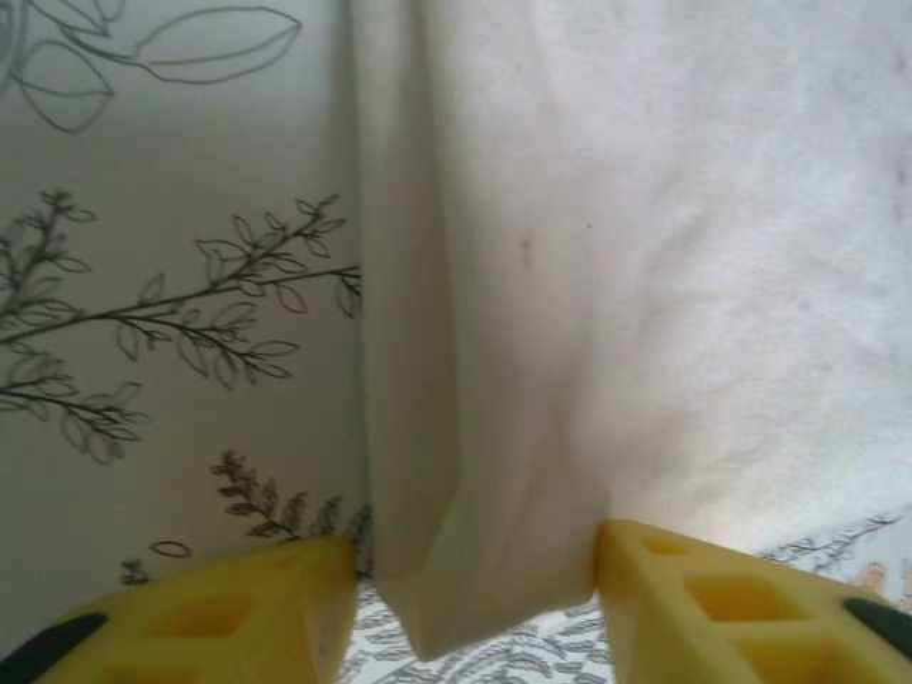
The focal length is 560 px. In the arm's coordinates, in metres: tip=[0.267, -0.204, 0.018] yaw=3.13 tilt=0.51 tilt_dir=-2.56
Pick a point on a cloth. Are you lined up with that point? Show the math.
Cloth: at (637, 242)
Where the gripper would land: (471, 546)
Error right in the image ≈ 0.030 m
Error up in the image ≈ 0.050 m
Image right, in the arm's axes = (cos(yaw), sin(yaw)) = (cos(3.13), sin(3.13)) = (-1.000, 0.012)
Image up, in the arm's axes = (-sin(yaw), cos(yaw)) = (-0.012, -1.000)
Move = error right × image right + error up × image up = 0.030 × (-1.000, 0.012) + 0.050 × (-0.012, -1.000) = (-0.031, -0.050) m
New position = tip + move = (0.267, -0.204) + (-0.031, -0.050) = (0.236, -0.254) m
Length of the move = √((-0.031)² + (-0.050)²) = 0.059 m
Lined up (within 0.02 m)? 0.059 ≥ 0.02, so no
